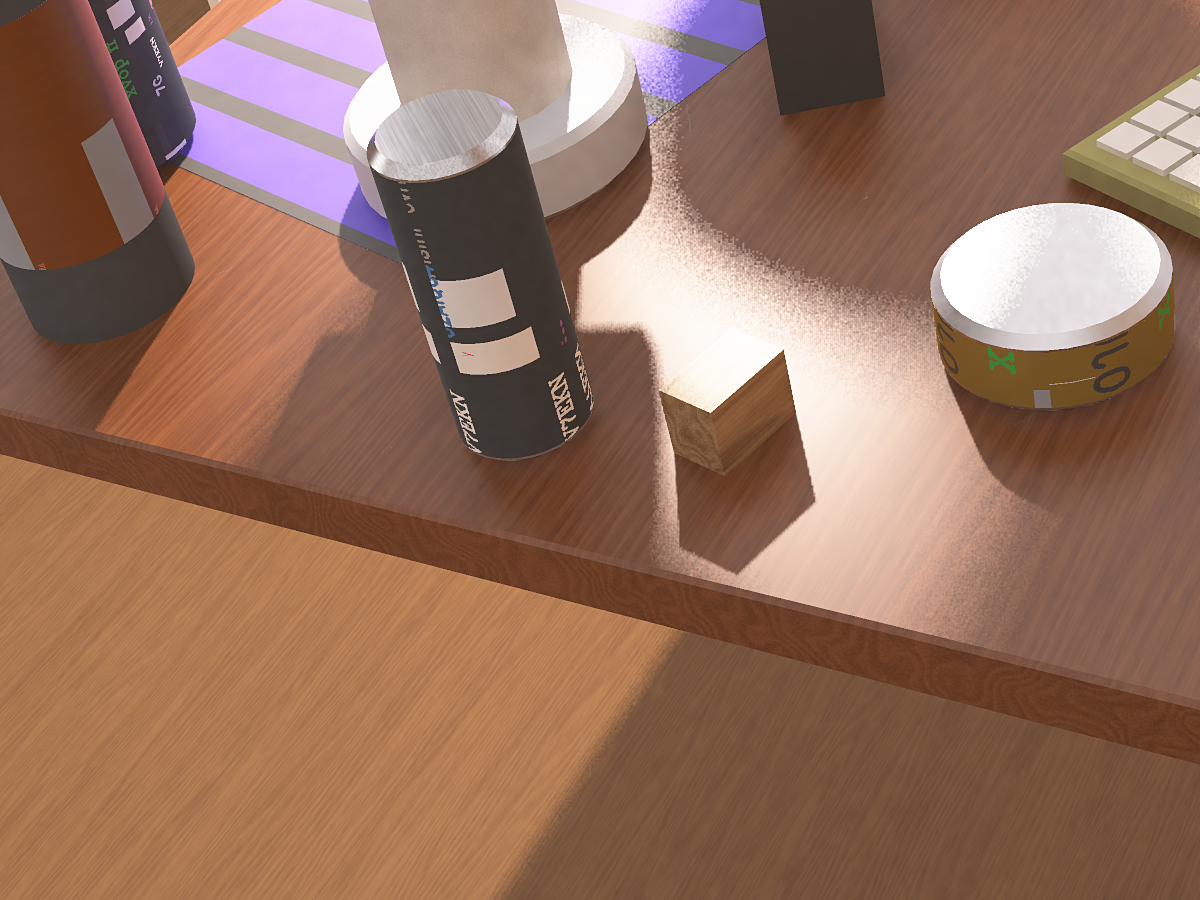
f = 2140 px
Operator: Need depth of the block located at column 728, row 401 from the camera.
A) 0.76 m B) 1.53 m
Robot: A)
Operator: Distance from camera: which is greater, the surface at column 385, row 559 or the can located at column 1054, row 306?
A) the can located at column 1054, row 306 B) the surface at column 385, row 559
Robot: B)
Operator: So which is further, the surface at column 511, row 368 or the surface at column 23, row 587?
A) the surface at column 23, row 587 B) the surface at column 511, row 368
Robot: A)
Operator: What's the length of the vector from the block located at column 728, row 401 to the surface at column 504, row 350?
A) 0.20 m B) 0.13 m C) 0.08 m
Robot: C)
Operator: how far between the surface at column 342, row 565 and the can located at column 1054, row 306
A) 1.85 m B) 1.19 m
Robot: B)
